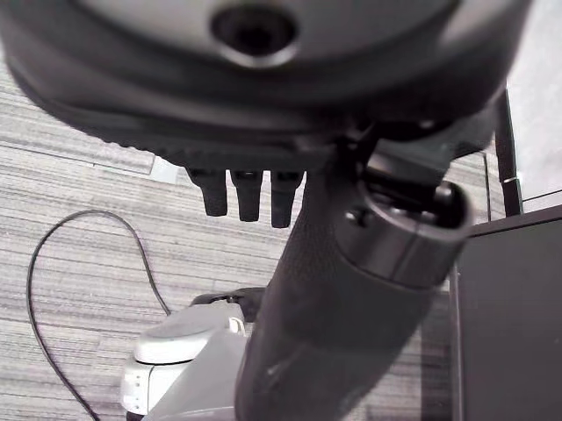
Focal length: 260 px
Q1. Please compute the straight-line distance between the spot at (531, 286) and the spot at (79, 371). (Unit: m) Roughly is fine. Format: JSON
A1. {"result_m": 0.73}

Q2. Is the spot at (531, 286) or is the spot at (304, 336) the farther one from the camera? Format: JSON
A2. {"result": "spot at (531, 286)"}

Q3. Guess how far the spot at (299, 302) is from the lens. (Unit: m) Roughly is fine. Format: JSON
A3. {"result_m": 0.07}

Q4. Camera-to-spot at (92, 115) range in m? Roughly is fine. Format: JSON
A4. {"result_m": 0.05}

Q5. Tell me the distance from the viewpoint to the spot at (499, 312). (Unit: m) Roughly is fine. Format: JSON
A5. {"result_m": 0.36}

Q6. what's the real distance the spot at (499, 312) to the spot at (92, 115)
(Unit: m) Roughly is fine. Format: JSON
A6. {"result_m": 0.48}

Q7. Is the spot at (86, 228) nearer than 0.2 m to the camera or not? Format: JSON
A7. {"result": false}

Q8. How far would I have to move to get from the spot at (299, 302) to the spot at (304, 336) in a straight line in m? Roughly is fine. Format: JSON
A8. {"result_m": 0.01}

